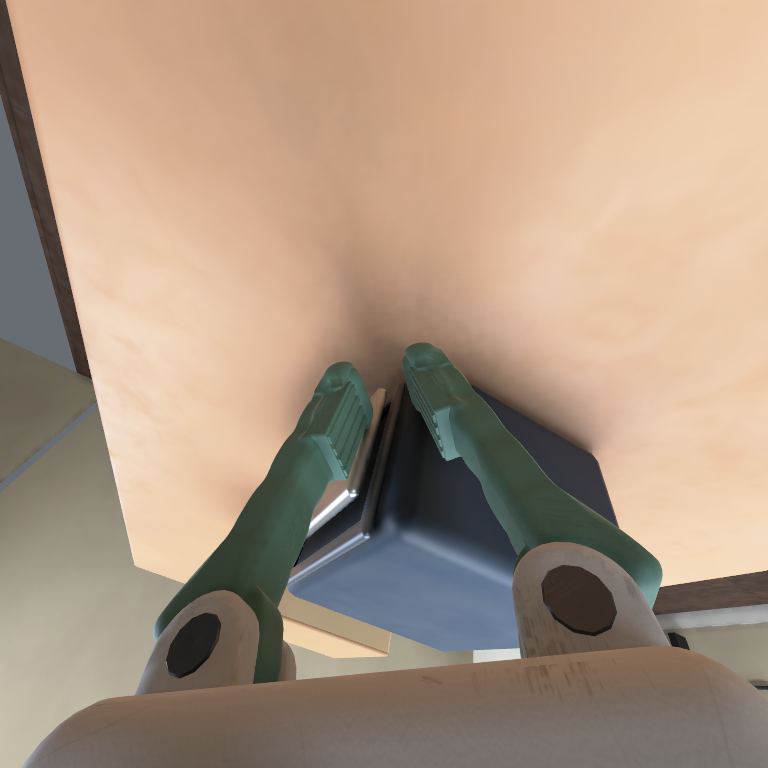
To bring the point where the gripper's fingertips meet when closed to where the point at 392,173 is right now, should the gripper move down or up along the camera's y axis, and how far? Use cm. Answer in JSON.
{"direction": "up", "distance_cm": 7.4}

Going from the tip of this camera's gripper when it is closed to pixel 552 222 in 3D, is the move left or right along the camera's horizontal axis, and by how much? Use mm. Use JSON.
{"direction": "right", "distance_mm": 58}

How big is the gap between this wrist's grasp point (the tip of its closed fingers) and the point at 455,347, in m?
0.044

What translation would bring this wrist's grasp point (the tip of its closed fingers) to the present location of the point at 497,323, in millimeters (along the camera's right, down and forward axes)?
(49, -27, 10)

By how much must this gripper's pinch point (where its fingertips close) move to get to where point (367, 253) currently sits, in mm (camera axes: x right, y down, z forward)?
(-8, -54, 0)

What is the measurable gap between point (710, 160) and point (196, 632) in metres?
0.175

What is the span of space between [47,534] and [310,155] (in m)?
1.860

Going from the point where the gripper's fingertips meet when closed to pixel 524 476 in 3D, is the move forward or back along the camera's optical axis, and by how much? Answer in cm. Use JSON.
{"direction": "back", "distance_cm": 6.5}

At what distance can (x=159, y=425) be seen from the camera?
269 millimetres

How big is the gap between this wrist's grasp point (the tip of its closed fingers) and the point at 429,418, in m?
0.035

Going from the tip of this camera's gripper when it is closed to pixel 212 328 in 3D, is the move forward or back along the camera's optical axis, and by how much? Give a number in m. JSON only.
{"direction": "forward", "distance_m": 0.047}

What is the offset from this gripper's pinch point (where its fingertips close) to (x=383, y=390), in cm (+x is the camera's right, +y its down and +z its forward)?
(-0.2, 0.3, 2.2)

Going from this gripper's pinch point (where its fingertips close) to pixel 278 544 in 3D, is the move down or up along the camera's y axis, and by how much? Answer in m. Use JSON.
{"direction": "down", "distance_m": 0.040}

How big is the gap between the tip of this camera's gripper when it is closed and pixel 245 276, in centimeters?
8.7

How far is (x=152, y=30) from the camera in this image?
0.334ft

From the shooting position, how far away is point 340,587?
15.7cm

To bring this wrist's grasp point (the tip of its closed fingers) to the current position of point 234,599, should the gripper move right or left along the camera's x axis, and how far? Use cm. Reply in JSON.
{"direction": "left", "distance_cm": 3.0}

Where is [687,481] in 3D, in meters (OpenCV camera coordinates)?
(0.176, 0.056, 0.189)

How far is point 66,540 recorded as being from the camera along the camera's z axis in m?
1.291

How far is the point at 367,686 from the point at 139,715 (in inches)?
1.17
